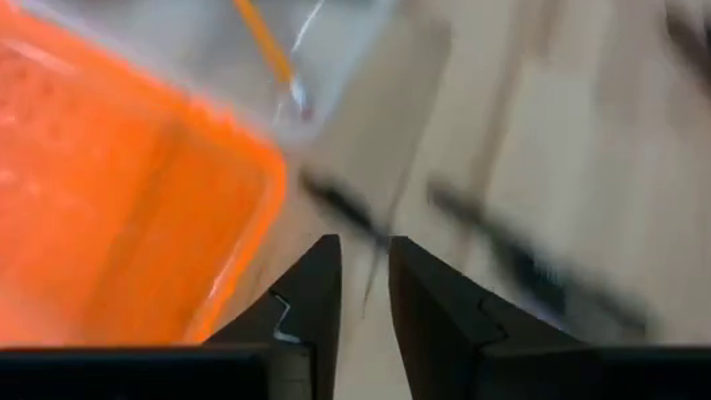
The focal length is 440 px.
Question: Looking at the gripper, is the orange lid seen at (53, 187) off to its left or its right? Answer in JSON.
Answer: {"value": "left"}

